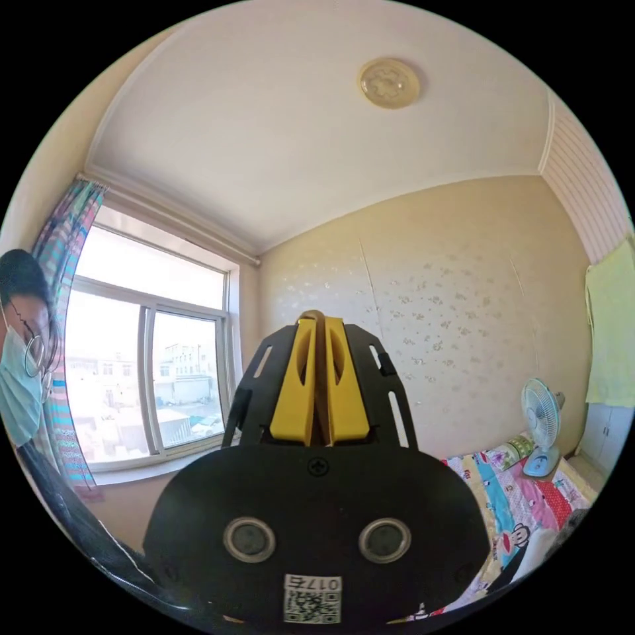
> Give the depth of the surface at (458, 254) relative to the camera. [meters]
1.26 m
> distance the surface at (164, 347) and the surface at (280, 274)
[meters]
1.47 m
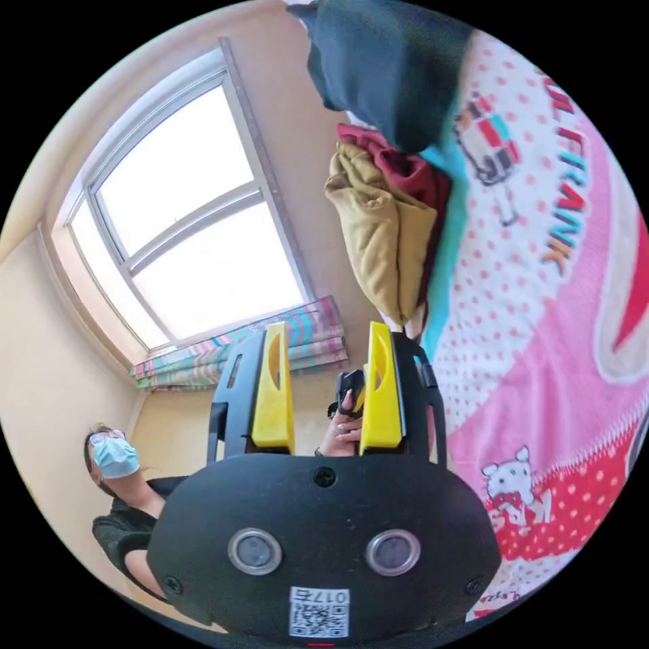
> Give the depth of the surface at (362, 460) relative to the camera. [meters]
0.05 m
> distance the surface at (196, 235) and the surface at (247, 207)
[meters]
0.40 m
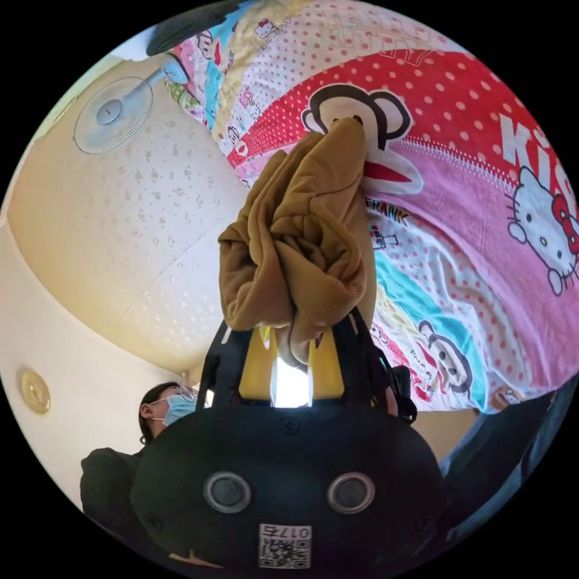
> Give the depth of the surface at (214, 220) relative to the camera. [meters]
1.25 m
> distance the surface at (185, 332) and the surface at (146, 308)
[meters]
0.58 m
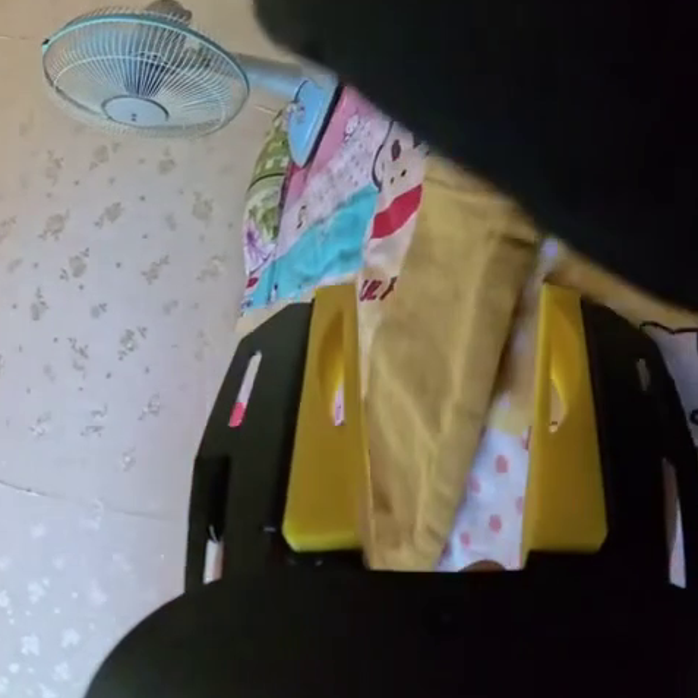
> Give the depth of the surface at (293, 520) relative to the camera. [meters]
0.07 m
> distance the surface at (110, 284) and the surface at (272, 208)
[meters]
0.57 m
